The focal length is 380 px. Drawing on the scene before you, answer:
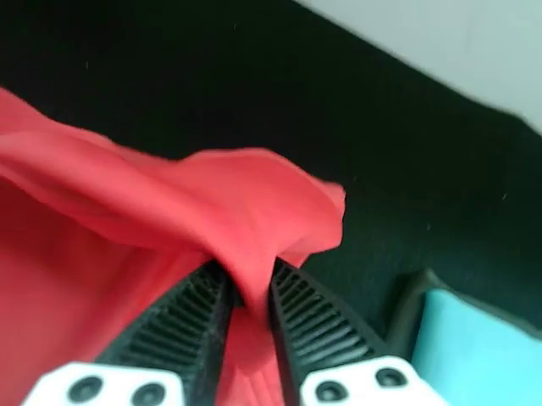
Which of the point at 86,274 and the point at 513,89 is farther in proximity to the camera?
the point at 513,89

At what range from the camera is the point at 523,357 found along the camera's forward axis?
0.20m

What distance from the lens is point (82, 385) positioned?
0.07m

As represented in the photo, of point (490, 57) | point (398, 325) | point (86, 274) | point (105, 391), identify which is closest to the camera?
point (105, 391)

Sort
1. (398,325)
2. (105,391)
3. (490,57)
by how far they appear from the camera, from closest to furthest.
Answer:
(105,391) < (398,325) < (490,57)

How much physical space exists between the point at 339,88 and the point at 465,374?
0.18 metres

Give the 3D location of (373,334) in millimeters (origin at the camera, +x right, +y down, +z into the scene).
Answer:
(25, 32, 91)

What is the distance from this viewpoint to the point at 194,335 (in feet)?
0.30

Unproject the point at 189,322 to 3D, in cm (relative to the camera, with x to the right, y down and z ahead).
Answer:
(-1.9, 3.1, 9.6)

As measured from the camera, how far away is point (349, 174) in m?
0.24

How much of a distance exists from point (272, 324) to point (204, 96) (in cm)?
17.2

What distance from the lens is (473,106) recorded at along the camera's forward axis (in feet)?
0.91

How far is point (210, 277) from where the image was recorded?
116 mm

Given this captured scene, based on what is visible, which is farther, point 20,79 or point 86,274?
point 20,79

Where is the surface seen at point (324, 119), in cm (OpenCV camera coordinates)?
(3.8, -5.1, 25.4)

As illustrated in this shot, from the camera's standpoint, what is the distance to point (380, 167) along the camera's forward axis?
251mm

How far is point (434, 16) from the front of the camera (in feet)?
0.83

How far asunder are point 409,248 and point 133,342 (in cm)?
19.0

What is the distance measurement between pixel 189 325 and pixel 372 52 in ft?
0.81

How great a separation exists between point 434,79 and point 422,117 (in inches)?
1.36

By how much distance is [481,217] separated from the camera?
0.25 metres

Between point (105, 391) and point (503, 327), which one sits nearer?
point (105, 391)

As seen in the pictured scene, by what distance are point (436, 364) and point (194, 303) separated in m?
0.15
